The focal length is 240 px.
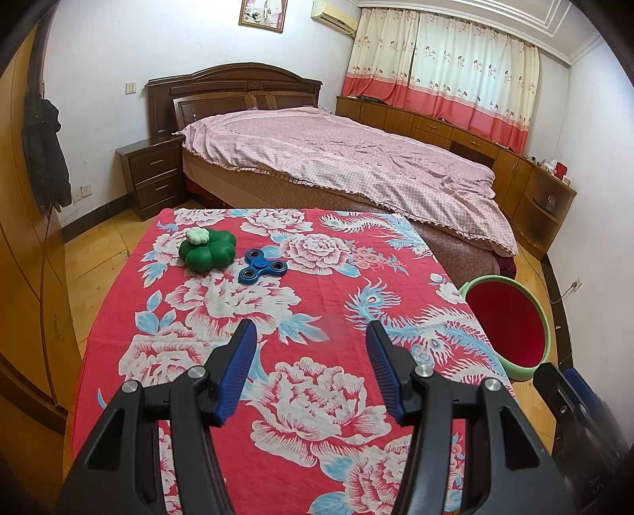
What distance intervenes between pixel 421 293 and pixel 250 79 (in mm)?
2367

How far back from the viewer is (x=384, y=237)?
46.5cm

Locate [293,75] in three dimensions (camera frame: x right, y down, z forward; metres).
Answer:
(-0.226, -2.038, 2.082)

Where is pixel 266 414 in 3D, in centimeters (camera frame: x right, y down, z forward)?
(-4.6, 14.8, 19.9)

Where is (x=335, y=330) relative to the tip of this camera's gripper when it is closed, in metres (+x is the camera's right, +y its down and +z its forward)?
(0.026, 0.048, 0.156)

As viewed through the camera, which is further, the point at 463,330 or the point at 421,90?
the point at 421,90

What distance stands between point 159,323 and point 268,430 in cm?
18.7

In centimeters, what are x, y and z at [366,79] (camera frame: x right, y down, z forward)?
(73.3, -255.4, 263.8)

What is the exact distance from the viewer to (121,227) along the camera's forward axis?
130.8 cm

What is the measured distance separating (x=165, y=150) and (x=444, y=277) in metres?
1.685

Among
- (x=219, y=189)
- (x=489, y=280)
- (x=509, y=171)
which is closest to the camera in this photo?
(x=489, y=280)

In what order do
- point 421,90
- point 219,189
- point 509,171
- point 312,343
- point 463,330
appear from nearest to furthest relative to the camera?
point 312,343 → point 463,330 → point 219,189 → point 509,171 → point 421,90

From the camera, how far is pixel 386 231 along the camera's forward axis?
48.4 centimetres

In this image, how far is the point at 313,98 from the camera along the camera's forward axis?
8.093 feet

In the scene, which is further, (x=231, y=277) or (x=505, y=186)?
(x=505, y=186)

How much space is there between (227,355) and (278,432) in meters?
0.159

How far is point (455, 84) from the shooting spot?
2.101 metres

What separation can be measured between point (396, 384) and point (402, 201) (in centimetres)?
81.9

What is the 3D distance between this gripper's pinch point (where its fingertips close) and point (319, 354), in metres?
0.146

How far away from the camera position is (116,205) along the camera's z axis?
138.6 cm

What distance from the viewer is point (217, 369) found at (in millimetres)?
77

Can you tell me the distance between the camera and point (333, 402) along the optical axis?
8.50 inches

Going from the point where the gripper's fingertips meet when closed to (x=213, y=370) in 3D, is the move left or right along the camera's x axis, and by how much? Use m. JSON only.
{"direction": "left", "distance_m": 0.036}

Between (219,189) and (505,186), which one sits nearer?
(219,189)

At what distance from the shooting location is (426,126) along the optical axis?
2.436 metres

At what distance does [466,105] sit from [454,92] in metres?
0.232

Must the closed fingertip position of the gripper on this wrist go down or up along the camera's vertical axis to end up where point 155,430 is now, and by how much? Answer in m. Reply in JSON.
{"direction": "down", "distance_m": 0.025}
